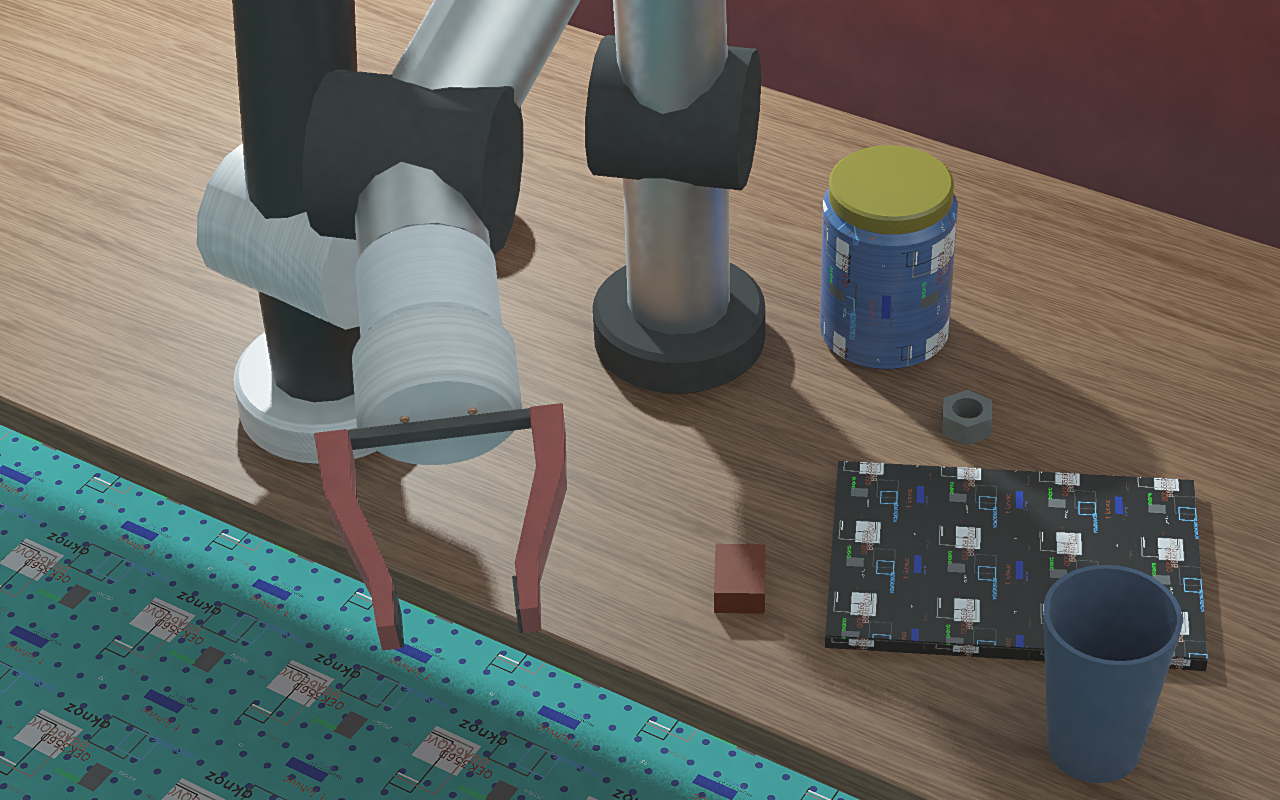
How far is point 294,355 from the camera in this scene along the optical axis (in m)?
1.644

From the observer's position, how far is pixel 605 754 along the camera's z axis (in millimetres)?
2654

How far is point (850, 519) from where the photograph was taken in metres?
1.607

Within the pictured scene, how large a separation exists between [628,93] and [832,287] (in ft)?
0.696

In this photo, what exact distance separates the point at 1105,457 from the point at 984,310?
16.6 cm

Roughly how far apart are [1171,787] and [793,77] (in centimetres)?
82.6

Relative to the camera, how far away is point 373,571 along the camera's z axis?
1.212 metres

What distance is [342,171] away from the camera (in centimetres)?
133.0

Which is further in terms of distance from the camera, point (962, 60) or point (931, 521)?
point (962, 60)

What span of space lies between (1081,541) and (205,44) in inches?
34.15

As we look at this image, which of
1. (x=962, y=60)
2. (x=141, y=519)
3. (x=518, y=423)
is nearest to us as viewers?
(x=518, y=423)

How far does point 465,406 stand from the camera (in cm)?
126.2

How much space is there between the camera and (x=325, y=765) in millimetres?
2653

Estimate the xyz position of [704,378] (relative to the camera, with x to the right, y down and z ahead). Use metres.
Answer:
(0.043, -0.014, 1.705)

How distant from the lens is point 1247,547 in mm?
1593

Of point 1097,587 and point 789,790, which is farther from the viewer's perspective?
point 789,790

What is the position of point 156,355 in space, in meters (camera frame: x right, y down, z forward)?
(-0.337, -0.031, 1.761)
